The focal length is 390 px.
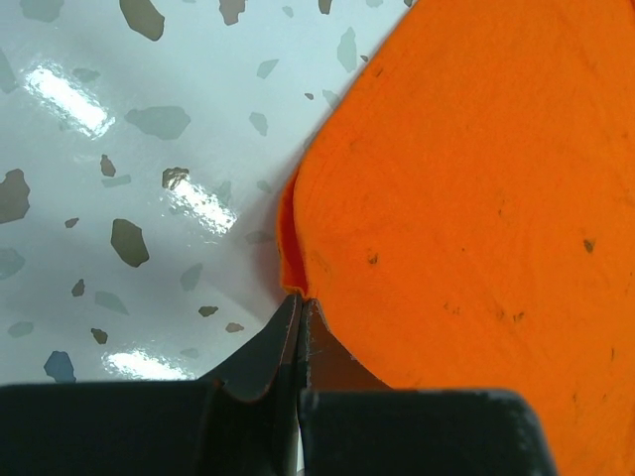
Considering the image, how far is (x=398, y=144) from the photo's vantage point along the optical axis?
0.229m

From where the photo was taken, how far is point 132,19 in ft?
0.497

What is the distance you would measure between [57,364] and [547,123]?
1.142 ft

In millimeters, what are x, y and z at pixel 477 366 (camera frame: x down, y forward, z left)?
(99, 302, -121)

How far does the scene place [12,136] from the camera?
0.448ft

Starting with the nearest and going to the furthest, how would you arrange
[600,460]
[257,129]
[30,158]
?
[30,158]
[257,129]
[600,460]

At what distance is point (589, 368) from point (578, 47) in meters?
0.313

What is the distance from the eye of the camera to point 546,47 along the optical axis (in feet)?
0.927

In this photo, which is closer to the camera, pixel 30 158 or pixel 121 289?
pixel 30 158

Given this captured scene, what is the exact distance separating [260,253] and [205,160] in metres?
0.051

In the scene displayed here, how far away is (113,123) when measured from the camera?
0.153m

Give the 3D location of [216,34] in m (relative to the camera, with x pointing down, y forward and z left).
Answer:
(-0.091, 0.169, 0.047)

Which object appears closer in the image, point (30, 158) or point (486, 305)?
point (30, 158)

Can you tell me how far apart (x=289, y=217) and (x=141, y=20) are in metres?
0.105

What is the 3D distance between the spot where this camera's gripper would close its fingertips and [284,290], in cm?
5.3

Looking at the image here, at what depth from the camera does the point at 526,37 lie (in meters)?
0.271

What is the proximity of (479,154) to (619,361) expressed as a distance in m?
0.340

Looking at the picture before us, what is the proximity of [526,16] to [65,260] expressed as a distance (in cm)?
31.5

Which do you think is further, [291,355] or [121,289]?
[121,289]

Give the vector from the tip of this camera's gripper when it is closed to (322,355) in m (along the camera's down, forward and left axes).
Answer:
(0.002, -0.059, -0.008)

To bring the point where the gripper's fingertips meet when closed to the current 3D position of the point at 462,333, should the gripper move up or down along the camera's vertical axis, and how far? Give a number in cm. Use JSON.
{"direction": "down", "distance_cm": 4.5}

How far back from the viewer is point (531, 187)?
0.997ft

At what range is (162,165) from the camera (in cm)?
16.4

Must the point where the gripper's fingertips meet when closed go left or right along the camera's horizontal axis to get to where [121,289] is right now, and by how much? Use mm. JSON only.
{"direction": "left", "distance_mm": 77}

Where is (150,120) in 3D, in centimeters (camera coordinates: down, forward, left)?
(-5.0, 15.9, 7.2)

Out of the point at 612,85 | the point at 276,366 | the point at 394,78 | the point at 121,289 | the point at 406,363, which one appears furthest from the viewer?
the point at 612,85

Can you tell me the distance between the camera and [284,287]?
0.630ft
